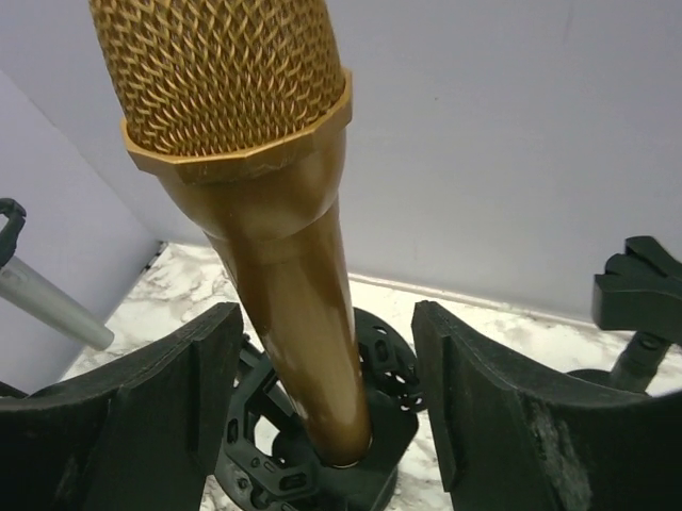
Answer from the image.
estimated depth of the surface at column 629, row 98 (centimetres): 28.4
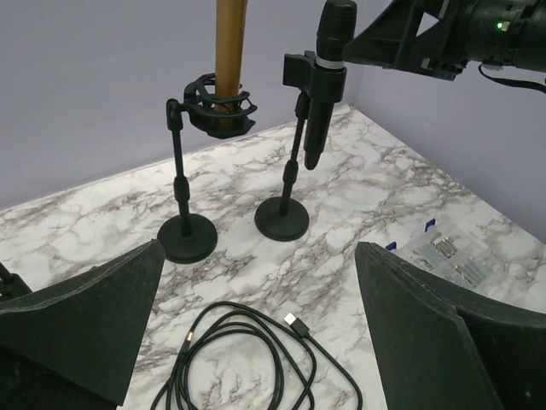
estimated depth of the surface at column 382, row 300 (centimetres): 11.5
